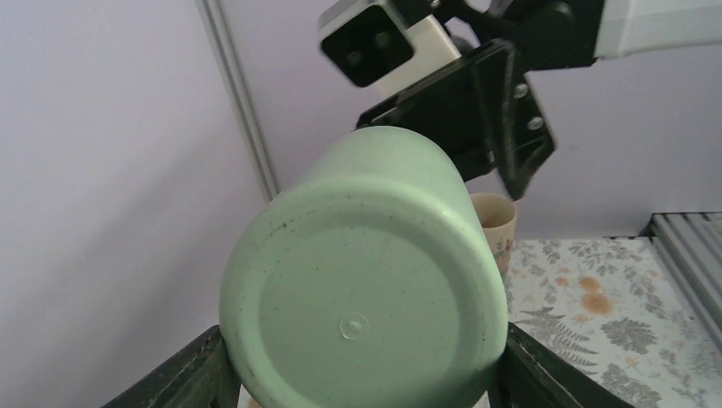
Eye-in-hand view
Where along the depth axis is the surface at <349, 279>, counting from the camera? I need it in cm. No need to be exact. 8 centimeters
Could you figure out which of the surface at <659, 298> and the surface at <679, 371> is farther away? the surface at <659, 298>
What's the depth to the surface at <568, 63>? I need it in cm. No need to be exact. 25 centimeters
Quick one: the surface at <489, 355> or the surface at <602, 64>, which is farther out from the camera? the surface at <602, 64>
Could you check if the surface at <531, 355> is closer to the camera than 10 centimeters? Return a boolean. true
